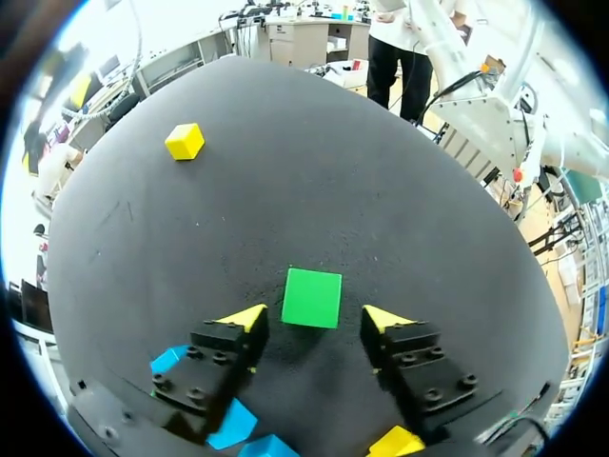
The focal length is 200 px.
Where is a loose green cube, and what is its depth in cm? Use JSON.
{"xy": [312, 298], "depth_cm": 10.3}
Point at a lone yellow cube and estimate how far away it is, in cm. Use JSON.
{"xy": [186, 142], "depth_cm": 16.0}
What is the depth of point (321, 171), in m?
0.176
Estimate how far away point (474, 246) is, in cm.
15.0
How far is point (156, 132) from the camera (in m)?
0.212
